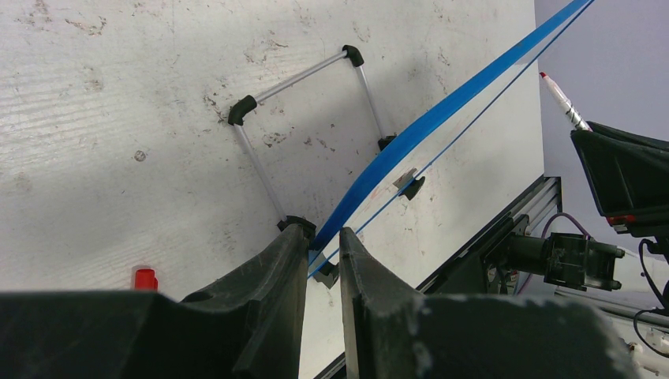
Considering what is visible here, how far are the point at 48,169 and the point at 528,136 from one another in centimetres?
72.4

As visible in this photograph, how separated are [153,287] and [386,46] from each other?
1.033ft

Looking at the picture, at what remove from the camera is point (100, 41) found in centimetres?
19.7

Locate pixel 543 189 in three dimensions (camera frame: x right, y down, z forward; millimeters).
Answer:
(447, -9, 718)

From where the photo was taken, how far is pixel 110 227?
206mm

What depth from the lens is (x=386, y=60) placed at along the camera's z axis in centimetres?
36.6

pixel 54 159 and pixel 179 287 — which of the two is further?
pixel 179 287

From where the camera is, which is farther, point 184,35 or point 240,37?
point 240,37

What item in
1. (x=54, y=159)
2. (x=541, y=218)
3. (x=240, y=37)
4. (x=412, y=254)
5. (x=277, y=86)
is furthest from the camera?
(x=541, y=218)

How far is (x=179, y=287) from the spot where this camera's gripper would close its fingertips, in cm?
14.1

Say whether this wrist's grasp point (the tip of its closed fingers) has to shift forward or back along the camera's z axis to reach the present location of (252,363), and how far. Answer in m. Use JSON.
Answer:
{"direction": "back", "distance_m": 0.090}

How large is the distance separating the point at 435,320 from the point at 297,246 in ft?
0.290

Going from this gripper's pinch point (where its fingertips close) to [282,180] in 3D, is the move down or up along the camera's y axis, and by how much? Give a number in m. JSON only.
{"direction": "up", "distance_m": 0.028}

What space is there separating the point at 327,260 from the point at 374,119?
0.155 m

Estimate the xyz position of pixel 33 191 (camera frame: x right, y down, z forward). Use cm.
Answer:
(-16.1, -0.1, 18.2)

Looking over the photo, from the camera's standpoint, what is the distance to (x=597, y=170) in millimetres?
304

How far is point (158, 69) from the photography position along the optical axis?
21.9 centimetres

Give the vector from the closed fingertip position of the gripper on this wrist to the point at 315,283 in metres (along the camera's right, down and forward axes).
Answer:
(-0.011, 0.066, 0.166)

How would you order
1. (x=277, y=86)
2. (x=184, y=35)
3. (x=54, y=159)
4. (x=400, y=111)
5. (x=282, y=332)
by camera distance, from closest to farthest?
(x=282, y=332)
(x=54, y=159)
(x=184, y=35)
(x=277, y=86)
(x=400, y=111)

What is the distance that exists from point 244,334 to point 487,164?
558mm

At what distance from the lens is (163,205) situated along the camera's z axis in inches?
8.90

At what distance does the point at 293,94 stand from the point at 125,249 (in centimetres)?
17.2

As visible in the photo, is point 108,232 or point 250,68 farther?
point 250,68

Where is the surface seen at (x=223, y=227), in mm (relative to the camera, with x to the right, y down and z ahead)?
(-81, 25, 255)

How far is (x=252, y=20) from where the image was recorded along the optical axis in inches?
10.25

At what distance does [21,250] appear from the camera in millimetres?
180

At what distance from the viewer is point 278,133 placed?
0.925 ft
